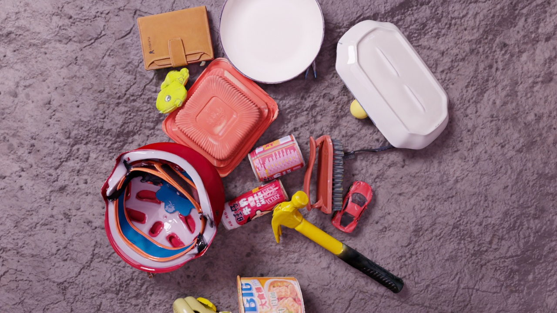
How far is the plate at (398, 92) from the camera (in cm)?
74.0
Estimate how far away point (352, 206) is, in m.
0.766
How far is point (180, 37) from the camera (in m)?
0.729
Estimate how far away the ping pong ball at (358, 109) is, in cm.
76.0
